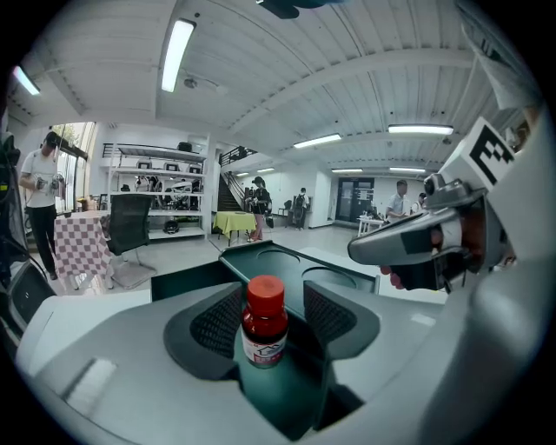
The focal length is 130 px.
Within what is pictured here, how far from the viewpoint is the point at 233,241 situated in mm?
2905

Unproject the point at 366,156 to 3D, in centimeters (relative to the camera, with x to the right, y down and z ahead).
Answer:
(316.8, -222.4, 371.7)

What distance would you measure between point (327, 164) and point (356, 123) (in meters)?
3.061

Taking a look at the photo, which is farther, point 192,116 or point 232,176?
point 232,176

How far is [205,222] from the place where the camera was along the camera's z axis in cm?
295.1

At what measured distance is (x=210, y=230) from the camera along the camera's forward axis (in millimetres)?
3123

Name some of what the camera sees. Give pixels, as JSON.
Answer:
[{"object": "bottle", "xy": [264, 334]}]

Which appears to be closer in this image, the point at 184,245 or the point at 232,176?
the point at 184,245

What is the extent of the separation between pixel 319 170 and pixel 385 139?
9.155ft

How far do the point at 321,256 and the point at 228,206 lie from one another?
5.931 m

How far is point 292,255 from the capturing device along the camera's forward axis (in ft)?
0.833

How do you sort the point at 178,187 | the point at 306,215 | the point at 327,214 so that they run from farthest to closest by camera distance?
the point at 327,214 > the point at 306,215 > the point at 178,187

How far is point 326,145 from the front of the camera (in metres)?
3.391

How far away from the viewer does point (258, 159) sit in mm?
5059

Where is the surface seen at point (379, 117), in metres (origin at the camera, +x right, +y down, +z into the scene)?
(2.090, -2.049, 1.783)

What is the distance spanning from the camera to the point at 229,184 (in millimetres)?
6229

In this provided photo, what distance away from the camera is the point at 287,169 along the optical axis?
5.470m

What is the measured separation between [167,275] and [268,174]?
6262 millimetres
